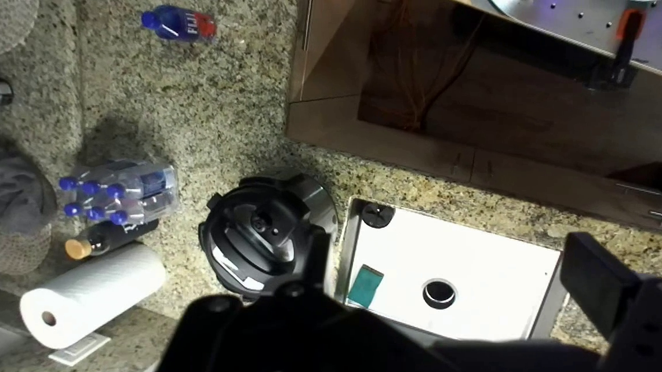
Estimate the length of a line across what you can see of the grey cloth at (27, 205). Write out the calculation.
Actual size ≈ 19.3 cm
Endpoints: (27, 159), (27, 234)
Size in pixels = 234 - 159 = 75 px
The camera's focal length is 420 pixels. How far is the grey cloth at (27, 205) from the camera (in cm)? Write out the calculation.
Distance from the camera = focal length · actual size / size in pixels = 420 · 19.3 / 75 = 108.1 cm
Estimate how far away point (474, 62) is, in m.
1.63
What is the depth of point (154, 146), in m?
1.09
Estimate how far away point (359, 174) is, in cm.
97.7
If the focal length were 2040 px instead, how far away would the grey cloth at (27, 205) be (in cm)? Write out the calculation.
Distance from the camera = focal length · actual size / size in pixels = 2040 · 19.3 / 75 = 525.0 cm
